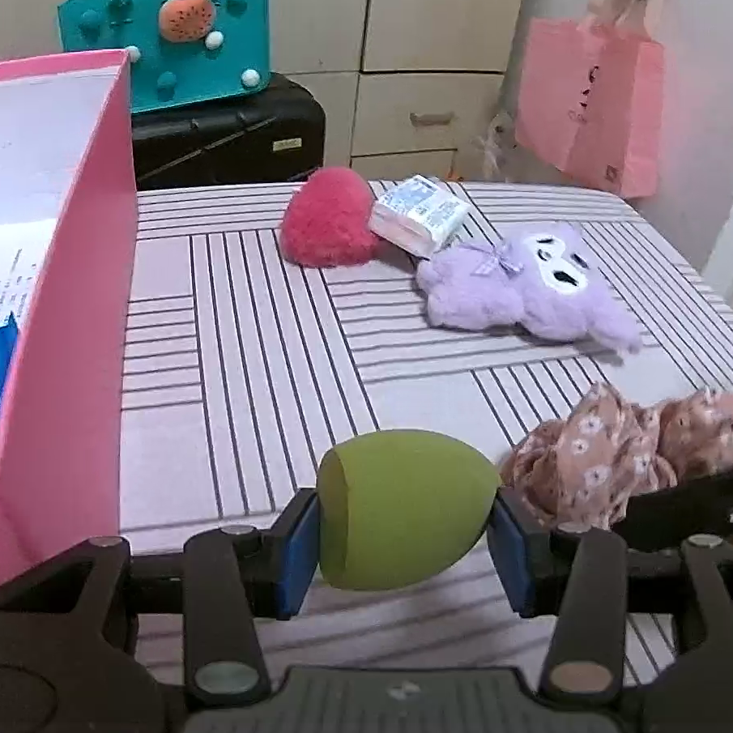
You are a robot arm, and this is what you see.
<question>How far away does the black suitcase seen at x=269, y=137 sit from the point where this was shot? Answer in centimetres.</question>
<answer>85 cm</answer>
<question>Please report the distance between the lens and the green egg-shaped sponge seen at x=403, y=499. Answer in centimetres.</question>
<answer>13 cm</answer>
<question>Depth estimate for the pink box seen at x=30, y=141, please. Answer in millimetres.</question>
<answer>287 mm</answer>
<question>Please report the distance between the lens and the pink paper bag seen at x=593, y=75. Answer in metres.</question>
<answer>0.88 m</answer>
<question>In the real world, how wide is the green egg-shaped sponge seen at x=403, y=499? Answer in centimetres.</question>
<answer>4 cm</answer>
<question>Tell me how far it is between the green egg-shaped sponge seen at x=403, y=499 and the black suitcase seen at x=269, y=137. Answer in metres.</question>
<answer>0.83 m</answer>
